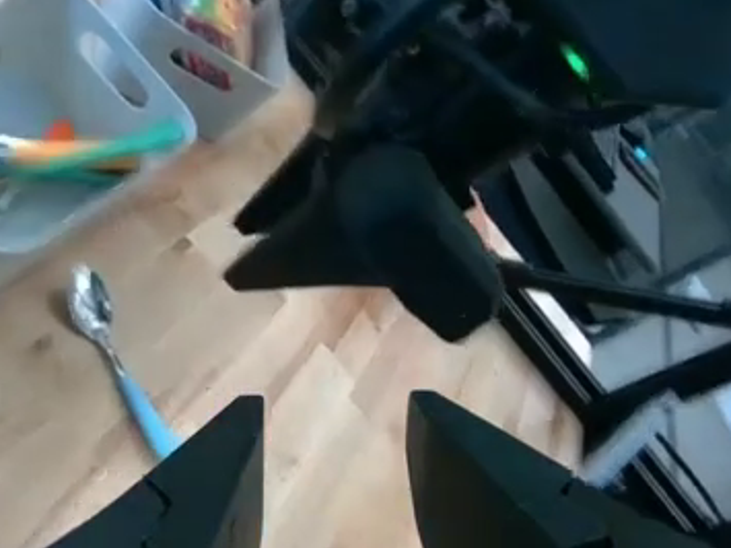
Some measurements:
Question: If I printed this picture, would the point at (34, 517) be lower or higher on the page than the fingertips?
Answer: Lower.

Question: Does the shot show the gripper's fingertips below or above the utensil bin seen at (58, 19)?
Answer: Below.

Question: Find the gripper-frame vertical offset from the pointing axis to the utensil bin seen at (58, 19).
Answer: 3.2 inches up.

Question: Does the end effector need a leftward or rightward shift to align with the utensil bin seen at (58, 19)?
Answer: Left!

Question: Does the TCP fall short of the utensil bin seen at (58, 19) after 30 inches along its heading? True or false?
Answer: False.

